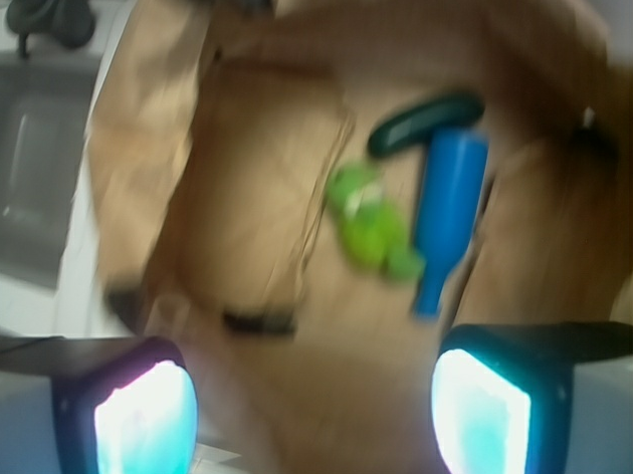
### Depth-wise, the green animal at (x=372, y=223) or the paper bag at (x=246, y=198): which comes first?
the green animal

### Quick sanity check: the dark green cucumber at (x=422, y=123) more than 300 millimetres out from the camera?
no

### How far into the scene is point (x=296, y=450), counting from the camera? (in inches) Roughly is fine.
9 inches

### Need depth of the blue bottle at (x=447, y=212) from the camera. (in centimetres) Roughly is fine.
19 centimetres

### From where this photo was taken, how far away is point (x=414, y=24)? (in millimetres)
189 millimetres

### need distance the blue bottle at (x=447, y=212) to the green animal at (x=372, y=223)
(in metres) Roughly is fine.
0.04 metres

